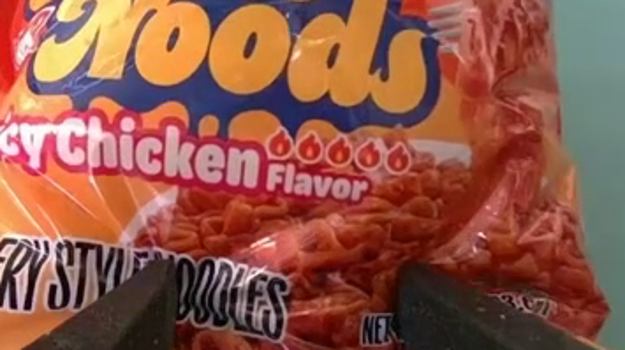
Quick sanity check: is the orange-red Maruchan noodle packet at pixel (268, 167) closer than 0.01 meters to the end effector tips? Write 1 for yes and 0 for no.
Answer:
0
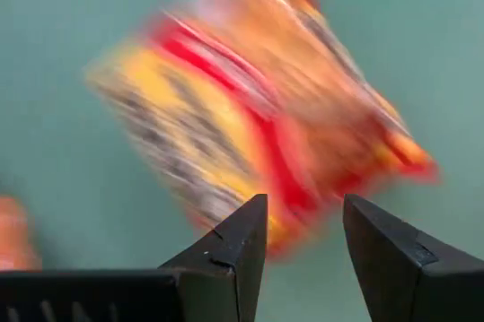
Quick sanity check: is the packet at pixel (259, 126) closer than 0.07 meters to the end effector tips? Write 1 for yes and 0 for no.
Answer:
1
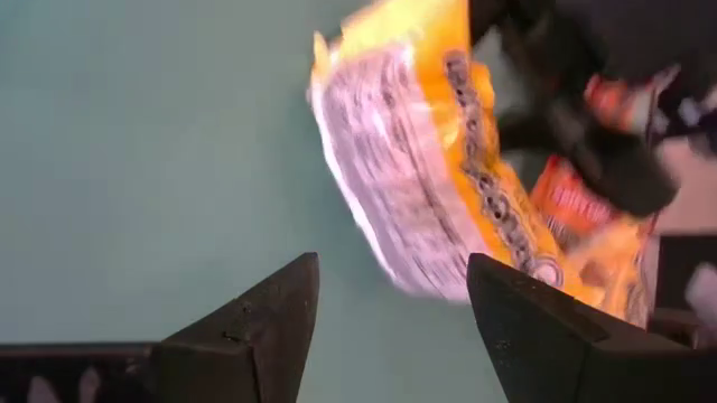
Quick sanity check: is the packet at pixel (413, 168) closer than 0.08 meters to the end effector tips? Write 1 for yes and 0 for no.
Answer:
1
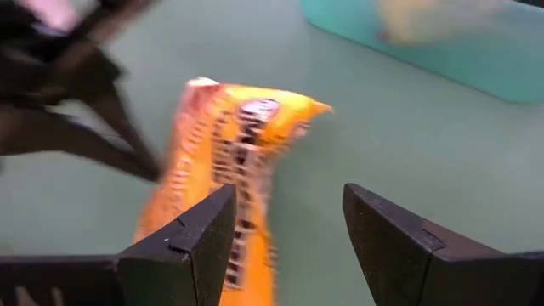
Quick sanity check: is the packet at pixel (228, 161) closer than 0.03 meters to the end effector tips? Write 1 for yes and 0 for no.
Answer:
0
